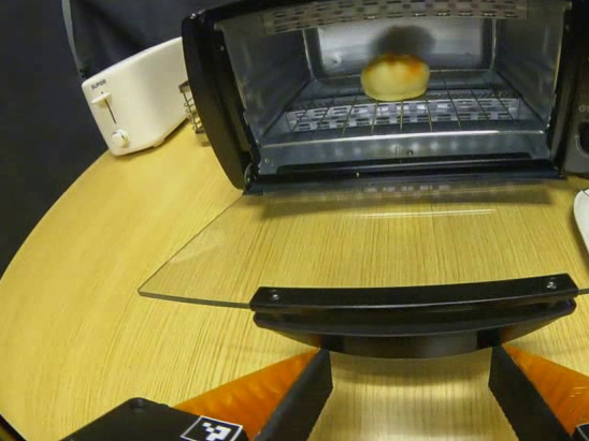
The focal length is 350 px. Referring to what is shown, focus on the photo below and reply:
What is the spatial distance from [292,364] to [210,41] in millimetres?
230

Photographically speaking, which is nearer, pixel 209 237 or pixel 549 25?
pixel 549 25

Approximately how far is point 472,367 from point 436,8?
25.9 centimetres

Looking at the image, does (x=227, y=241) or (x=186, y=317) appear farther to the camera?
(x=227, y=241)

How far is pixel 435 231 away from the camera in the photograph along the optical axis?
0.766 ft

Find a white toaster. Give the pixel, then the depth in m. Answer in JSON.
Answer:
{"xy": [135, 99], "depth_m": 0.435}

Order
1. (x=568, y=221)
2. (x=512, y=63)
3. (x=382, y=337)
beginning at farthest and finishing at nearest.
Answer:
(x=512, y=63), (x=568, y=221), (x=382, y=337)

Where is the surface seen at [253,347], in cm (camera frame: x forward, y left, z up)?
(20.7, 3.2, -9.0)

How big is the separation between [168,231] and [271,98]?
17.3 cm

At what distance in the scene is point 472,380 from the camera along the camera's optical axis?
0.15m

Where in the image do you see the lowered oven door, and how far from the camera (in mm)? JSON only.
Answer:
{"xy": [399, 245], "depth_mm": 234}

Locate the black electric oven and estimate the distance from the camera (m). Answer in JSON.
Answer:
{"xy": [420, 84], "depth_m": 0.283}

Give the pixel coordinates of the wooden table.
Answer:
(87, 319)

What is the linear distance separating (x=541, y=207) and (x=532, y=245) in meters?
0.05

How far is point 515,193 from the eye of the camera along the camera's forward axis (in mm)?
235

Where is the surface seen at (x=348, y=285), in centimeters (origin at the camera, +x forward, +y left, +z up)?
(22.2, -3.4, -4.9)

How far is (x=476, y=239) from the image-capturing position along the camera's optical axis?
21.5 centimetres

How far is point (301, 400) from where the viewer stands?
11.3 centimetres

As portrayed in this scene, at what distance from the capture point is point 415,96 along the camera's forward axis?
29.5 cm

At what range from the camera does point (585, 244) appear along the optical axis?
17.2 centimetres

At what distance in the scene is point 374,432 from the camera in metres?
0.14
